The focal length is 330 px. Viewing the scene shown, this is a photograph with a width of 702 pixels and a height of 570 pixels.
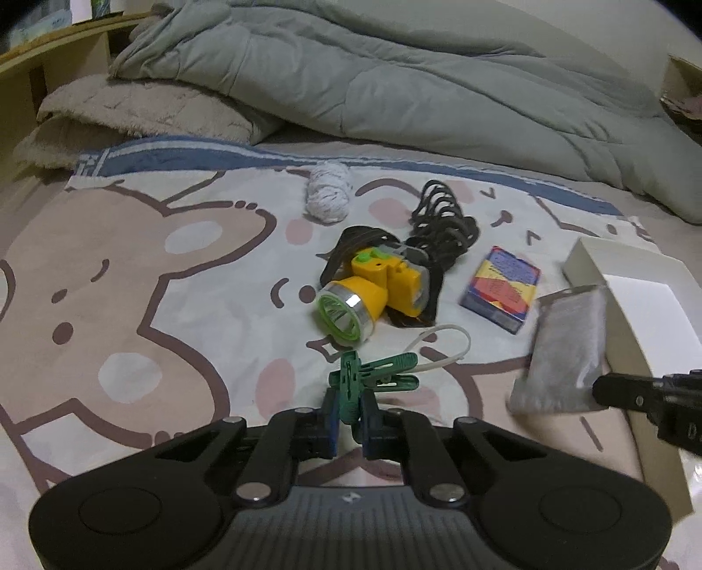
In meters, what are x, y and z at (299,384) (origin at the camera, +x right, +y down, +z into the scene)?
(-0.036, 0.045, 0.226)

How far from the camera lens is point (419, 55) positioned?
1.655 feet

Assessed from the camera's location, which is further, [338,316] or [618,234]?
[618,234]

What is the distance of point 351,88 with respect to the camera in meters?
0.450

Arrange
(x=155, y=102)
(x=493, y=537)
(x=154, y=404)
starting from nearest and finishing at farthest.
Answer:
(x=493, y=537), (x=154, y=404), (x=155, y=102)

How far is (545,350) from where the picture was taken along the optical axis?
21.6 cm

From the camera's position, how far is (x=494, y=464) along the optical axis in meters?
0.067

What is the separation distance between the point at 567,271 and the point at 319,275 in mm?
287

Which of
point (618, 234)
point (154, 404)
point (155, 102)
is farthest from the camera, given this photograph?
point (618, 234)

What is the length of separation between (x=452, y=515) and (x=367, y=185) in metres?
0.374

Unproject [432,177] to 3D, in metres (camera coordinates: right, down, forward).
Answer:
(0.103, -0.178, 0.373)

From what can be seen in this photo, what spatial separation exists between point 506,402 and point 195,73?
578 millimetres

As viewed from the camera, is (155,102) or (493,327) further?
(155,102)

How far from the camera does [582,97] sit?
0.527 metres

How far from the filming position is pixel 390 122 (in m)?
0.477

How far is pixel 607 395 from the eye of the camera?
0.422 feet

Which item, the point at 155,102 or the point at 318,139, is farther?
the point at 318,139

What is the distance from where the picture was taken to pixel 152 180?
34.9 centimetres

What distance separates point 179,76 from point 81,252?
0.310 m

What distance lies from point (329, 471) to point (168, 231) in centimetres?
29.3

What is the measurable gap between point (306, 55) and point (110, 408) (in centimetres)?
57.4

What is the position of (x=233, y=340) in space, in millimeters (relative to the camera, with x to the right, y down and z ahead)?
(-91, 16, 243)

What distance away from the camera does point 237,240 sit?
0.309m
